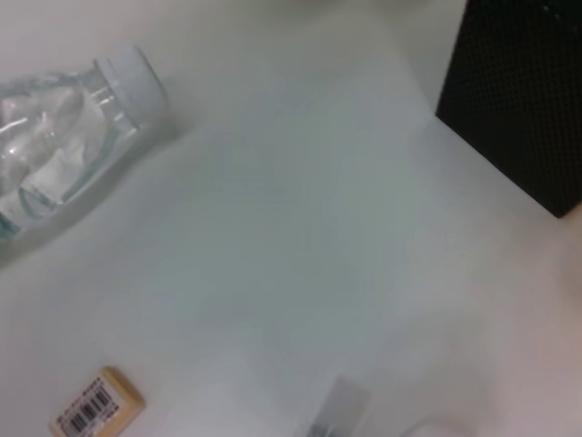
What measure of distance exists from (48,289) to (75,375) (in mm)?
43

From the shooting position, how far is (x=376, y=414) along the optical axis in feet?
0.718

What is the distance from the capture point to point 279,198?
0.252 meters

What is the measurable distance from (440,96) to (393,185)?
43mm

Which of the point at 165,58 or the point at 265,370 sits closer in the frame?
the point at 265,370

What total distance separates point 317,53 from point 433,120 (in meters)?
0.067

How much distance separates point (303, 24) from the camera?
0.278 metres

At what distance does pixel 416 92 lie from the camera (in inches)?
10.21

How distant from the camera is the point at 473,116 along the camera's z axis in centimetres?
22.5

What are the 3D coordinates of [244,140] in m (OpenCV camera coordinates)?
(-0.025, -0.038, 0.263)

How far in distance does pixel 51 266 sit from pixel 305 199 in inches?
4.76

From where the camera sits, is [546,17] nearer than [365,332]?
Yes

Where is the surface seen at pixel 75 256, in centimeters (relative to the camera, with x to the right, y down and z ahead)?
(-10.2, 1.7, 25.6)

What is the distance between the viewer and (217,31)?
0.283 meters

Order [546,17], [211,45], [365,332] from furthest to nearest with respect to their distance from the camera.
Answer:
[211,45] → [365,332] → [546,17]

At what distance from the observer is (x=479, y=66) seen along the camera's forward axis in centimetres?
19.5

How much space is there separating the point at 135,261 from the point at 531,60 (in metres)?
0.180

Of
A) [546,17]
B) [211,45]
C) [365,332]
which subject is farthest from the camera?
[211,45]

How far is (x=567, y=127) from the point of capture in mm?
183

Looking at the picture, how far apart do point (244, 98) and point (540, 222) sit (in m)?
0.146

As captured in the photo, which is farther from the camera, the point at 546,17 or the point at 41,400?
the point at 41,400

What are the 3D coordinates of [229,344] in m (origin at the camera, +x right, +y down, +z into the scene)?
(-0.029, 0.053, 0.234)

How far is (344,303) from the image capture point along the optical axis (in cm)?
23.4
